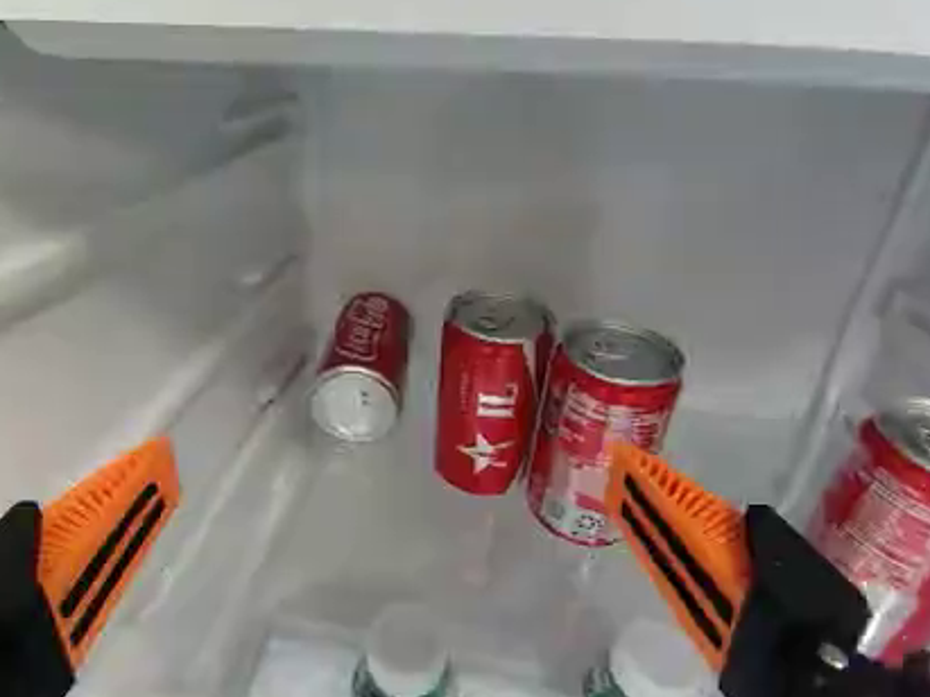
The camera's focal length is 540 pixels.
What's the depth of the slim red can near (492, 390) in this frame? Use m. The slim red can near (492, 390) sits about 0.262 metres away.
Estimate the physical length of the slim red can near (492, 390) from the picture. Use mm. It measures roughly 108 millimetres.
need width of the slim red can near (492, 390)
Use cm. My estimate is 5.0 centimetres.
